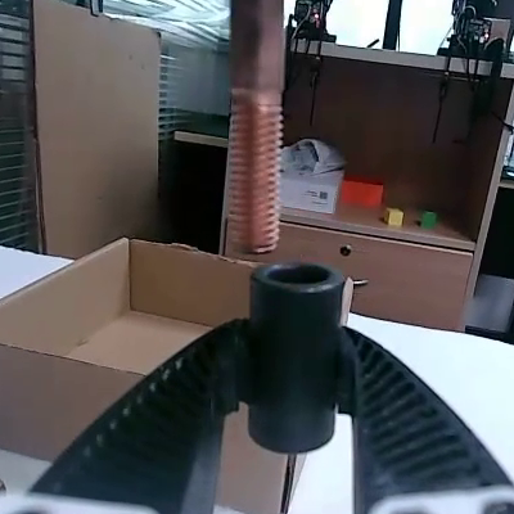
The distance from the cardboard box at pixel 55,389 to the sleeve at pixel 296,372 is 154 mm.
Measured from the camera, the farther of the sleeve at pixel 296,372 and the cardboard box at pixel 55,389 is the cardboard box.
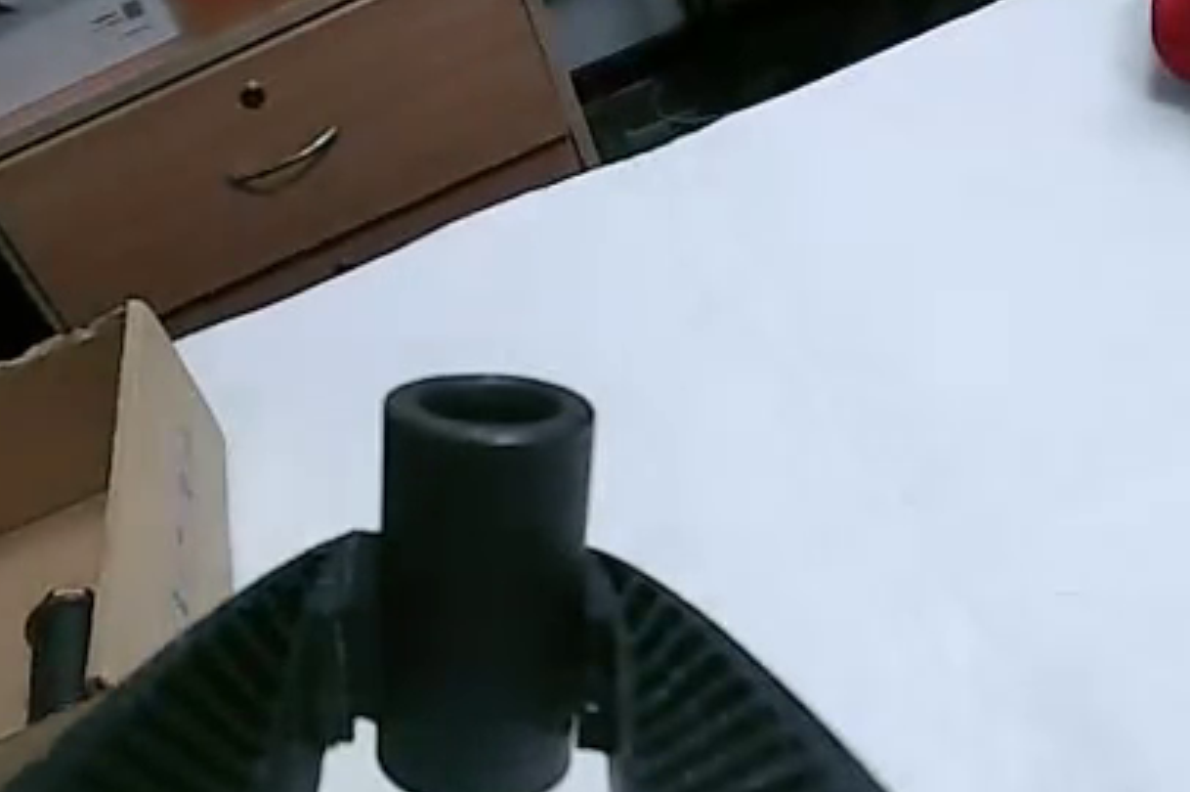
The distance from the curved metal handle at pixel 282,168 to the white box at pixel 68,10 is 228 mm.
